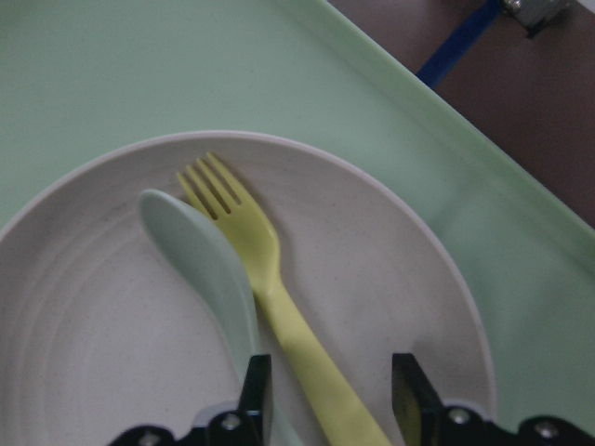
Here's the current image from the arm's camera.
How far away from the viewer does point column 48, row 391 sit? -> 17.7 centimeters.
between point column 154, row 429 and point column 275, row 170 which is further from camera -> Point column 275, row 170.
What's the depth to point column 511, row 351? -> 19.0 centimeters.
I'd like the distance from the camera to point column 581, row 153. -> 20.1 centimeters.
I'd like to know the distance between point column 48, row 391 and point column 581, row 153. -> 25.7 centimeters.
